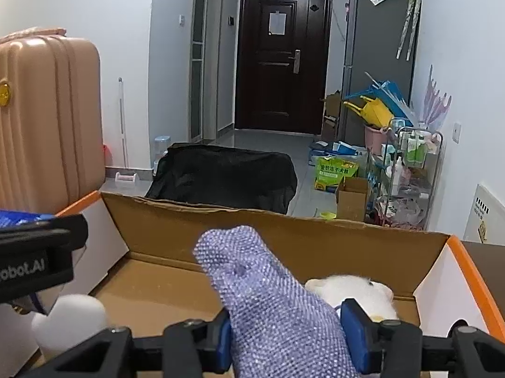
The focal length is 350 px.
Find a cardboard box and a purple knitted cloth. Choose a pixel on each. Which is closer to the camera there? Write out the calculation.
Cardboard box: at (353, 190), depth ≈ 213.5 cm
Purple knitted cloth: at (290, 355), depth ≈ 10.3 cm
Depths: 10.3 < 213.5
Closer to the camera: purple knitted cloth
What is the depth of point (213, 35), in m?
3.31
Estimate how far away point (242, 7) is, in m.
3.78
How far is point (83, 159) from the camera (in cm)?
37.3
